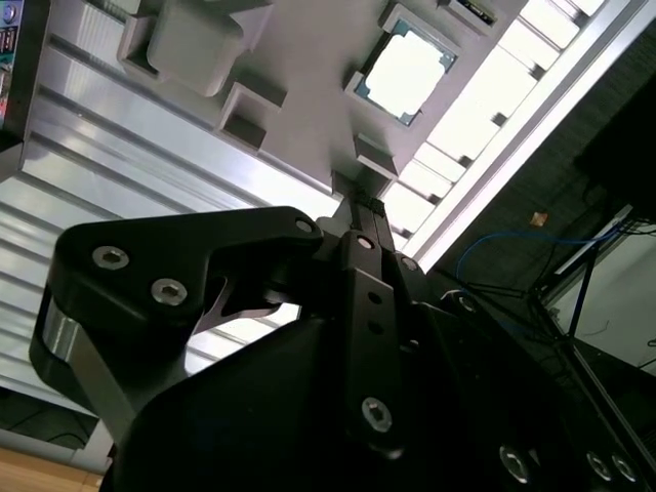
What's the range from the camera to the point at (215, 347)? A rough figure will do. 44 cm
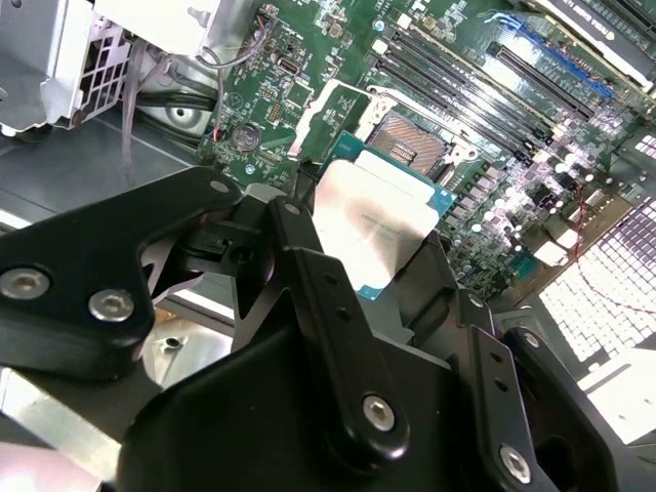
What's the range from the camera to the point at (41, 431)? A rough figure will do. 6 cm
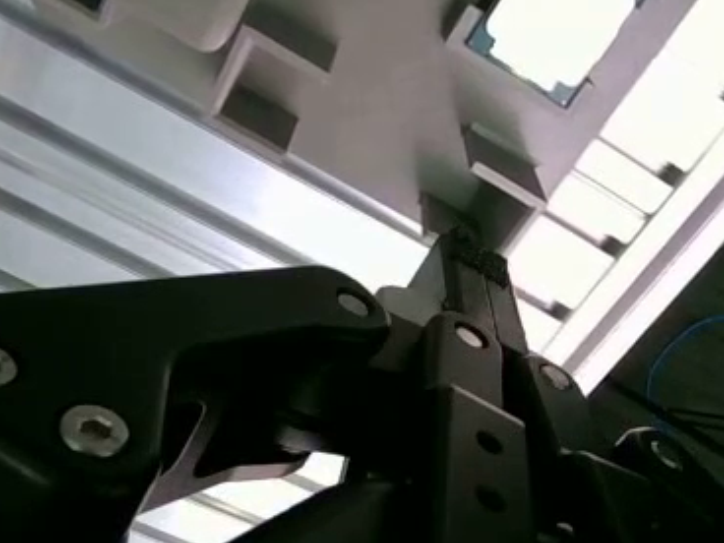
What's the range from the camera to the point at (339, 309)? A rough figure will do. 12 cm
